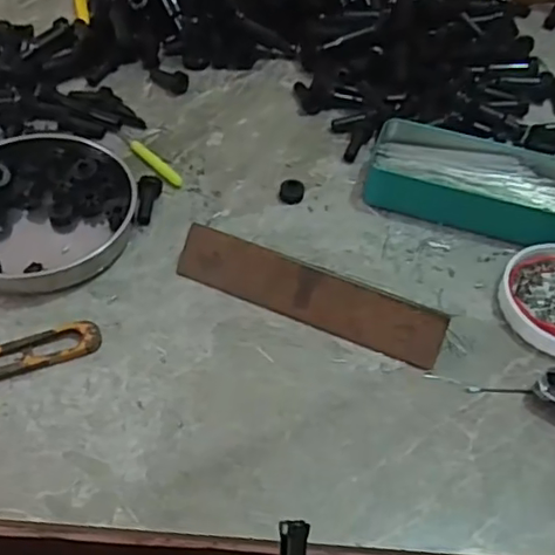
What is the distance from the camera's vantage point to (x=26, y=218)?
51.1cm

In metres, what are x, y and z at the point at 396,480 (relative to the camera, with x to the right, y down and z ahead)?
(0.066, 0.113, 0.365)

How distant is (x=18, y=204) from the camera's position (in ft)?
1.593

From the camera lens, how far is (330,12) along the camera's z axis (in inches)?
25.67

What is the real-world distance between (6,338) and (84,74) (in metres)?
0.298

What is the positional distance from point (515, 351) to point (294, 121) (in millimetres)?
281

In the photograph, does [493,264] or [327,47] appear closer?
[493,264]

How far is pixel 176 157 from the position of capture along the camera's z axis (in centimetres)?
54.5

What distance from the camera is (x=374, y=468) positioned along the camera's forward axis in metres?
0.369

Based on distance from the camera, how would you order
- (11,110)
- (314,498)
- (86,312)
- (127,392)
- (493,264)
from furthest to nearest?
(11,110) > (493,264) > (86,312) > (127,392) > (314,498)

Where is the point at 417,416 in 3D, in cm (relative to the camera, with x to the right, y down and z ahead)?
(8.4, 8.3, 39.5)

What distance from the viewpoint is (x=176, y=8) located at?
2.111 feet

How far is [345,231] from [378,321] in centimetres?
9.8

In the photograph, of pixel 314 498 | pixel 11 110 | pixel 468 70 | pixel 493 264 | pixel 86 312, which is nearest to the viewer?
pixel 314 498

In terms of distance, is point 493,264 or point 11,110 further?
point 11,110

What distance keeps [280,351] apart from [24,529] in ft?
0.592

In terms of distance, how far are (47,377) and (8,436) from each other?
0.042 m

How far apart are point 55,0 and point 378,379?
55.3cm

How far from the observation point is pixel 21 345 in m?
0.407

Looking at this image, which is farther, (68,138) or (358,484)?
(68,138)

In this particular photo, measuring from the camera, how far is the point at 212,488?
35.5cm

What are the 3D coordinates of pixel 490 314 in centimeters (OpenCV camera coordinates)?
(14.4, 2.5, 45.3)

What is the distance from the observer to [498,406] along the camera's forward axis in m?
0.405
